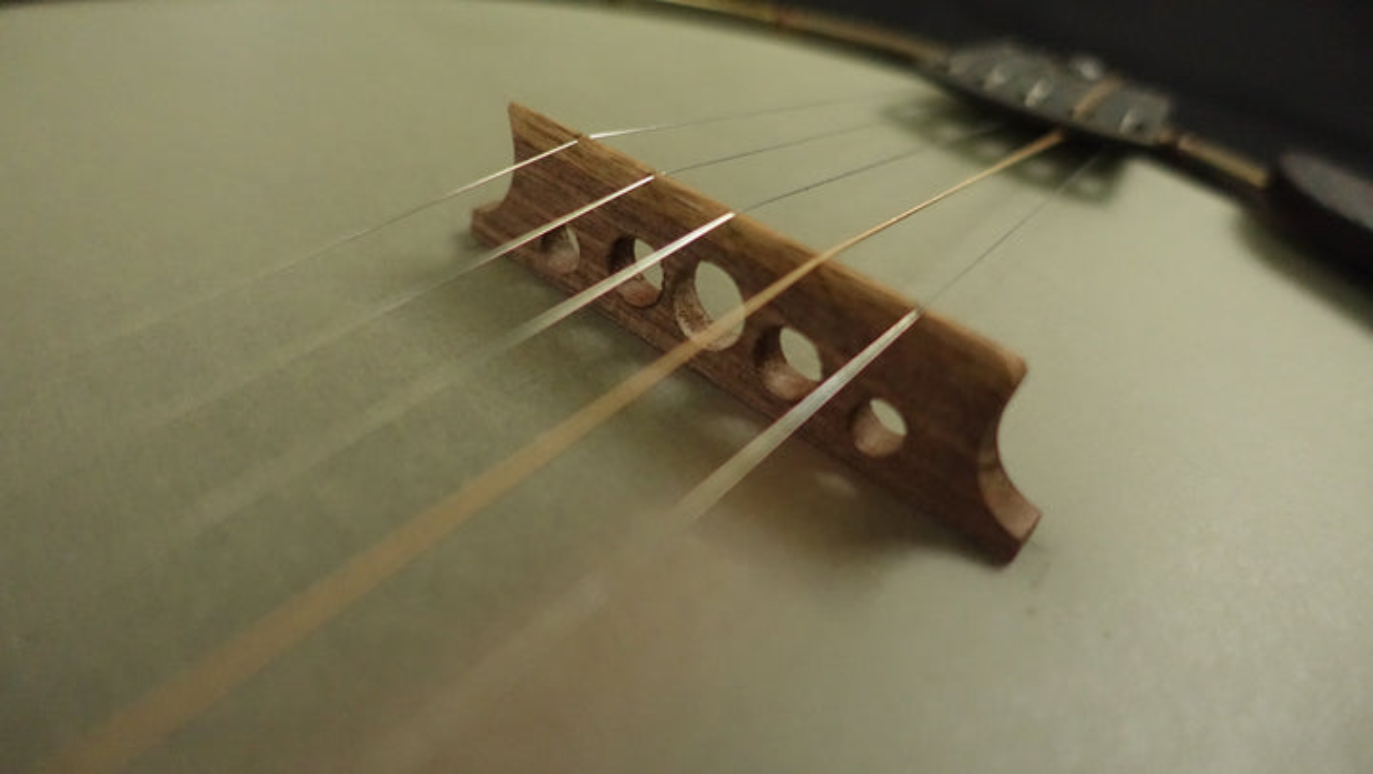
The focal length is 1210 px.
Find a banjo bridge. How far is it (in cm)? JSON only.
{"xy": [754, 357], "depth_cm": 12.1}
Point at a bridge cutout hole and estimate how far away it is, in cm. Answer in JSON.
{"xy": [708, 304], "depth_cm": 13.8}
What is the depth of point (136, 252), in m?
0.13
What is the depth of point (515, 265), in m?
0.14
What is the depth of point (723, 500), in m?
0.11
